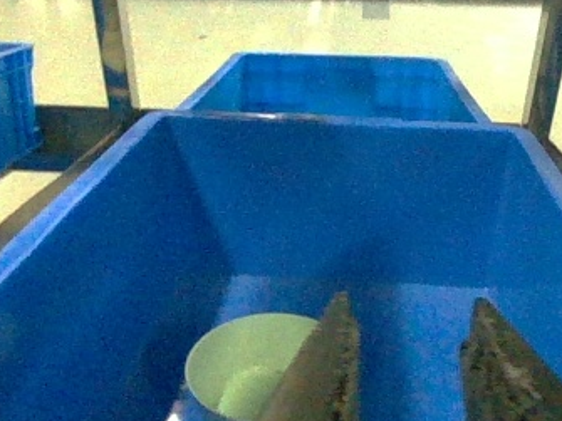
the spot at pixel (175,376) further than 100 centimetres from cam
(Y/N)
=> N
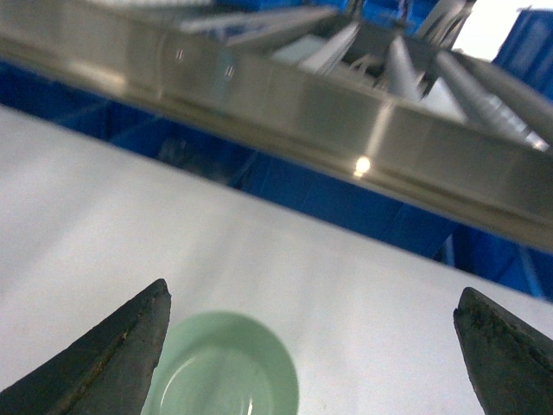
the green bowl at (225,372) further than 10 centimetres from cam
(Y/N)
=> Y
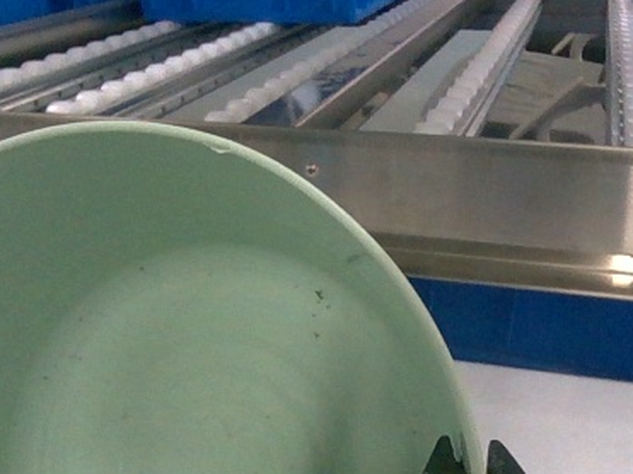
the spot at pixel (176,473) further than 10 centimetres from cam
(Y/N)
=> Y
